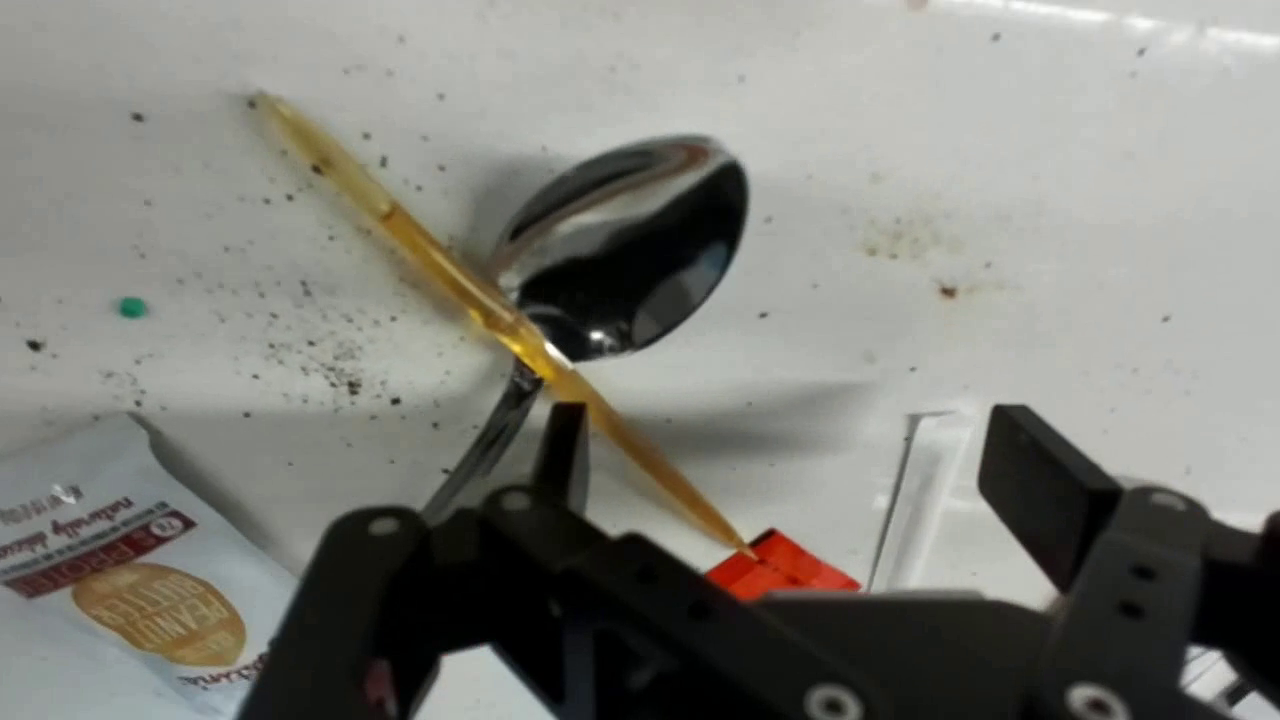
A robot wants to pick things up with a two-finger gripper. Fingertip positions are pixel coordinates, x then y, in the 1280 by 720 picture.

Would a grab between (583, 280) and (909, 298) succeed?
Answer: No

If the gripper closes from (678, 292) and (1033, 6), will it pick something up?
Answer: No

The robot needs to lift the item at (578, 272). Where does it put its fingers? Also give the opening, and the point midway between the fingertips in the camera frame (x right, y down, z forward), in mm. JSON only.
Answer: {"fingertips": [[503, 123], [717, 298]], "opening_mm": 56, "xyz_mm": [-5, -28, 142]}

